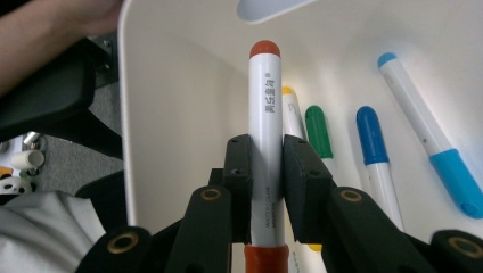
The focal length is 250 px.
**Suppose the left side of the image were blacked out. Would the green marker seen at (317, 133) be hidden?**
No.

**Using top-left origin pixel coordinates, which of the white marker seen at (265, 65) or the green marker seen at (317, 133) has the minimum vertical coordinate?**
The white marker.

